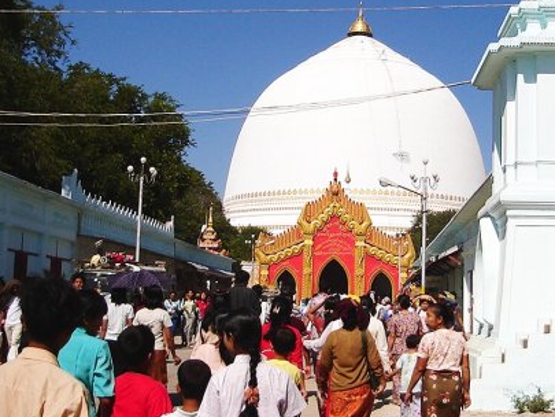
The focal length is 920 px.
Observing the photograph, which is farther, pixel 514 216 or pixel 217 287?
pixel 217 287

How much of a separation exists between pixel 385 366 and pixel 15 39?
66.7 ft

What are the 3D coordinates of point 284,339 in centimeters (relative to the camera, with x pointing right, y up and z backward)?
(5, -89, -632)

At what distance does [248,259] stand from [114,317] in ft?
136

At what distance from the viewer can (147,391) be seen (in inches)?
197

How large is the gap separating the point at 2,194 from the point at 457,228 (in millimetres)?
11497

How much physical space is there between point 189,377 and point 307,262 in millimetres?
38014

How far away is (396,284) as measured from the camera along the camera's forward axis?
4273cm

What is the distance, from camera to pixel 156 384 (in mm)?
5035

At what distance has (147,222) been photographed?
3109 cm

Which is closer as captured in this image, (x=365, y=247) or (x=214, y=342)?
(x=214, y=342)

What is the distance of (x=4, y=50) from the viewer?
81.7 ft

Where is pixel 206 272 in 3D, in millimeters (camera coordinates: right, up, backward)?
(-2906, -2602, -38081)

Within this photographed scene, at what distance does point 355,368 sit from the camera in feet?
28.0

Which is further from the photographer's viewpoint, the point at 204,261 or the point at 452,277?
the point at 204,261

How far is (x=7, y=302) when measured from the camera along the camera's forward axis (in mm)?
14575

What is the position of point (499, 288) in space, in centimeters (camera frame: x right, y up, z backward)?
(331, -119, -1368)

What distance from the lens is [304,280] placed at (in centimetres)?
4268

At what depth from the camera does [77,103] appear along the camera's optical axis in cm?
3218

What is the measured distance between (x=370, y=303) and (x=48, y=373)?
10.6 meters

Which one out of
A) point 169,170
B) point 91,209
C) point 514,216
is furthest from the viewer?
point 169,170

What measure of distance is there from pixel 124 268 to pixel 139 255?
7776 millimetres

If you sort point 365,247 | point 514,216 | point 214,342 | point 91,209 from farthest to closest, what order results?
point 365,247, point 91,209, point 514,216, point 214,342
